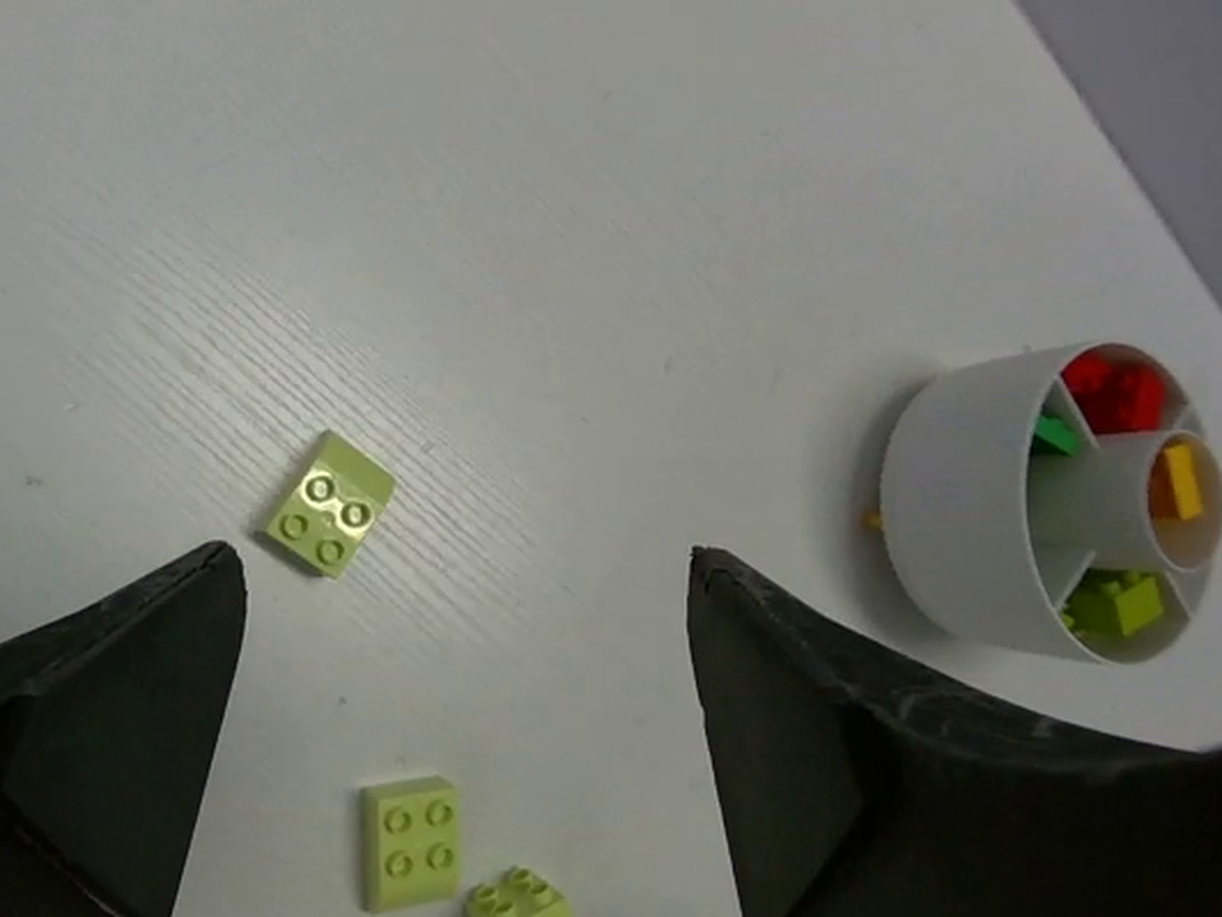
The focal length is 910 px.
Query: How much jaw opening does the lime brick @ <412, 819> require?
[A] 3.5 cm [B] 2.5 cm
Result: A
Query: Depth estimate for the lime brick @ <412, 819>, please.
[A] 33.0 cm [B] 18.7 cm
Result: A
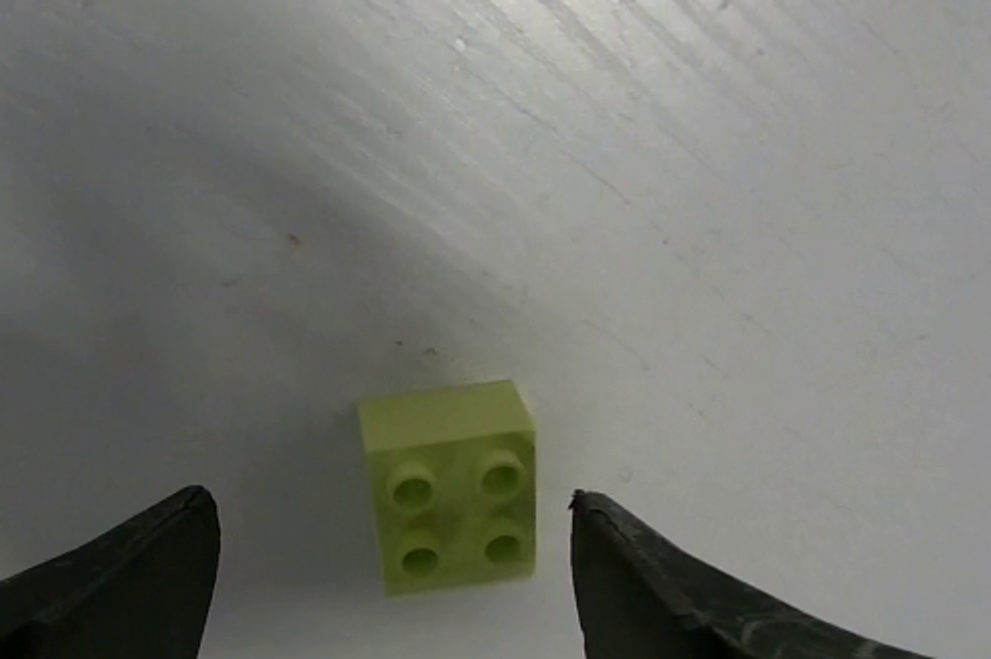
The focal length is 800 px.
Query: How much jaw opening does the pale lime lego require?
[A] 6.7 cm [B] 3.1 cm
Result: B
Query: Depth estimate for the pale lime lego, please.
[A] 4.0 cm [B] 14.4 cm [C] 27.3 cm [D] 7.6 cm
Result: B
